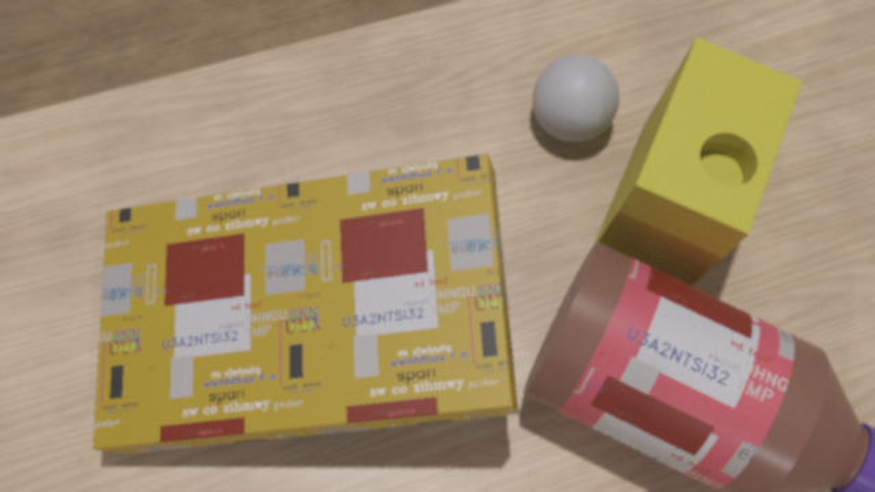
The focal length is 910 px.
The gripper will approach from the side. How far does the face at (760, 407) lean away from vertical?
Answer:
75°
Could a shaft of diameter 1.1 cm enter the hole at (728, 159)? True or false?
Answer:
True
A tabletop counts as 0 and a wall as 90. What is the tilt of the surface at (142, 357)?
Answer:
16°
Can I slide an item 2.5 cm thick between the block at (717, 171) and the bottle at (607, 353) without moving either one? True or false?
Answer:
False
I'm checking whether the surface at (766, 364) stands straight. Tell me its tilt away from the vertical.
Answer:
78°
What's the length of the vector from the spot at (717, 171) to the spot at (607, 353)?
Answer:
9.1 cm
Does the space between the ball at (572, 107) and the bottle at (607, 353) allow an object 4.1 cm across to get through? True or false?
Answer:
True
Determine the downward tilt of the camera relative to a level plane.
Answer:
70°
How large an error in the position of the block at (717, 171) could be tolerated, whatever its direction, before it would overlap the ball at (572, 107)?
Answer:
1.5 cm
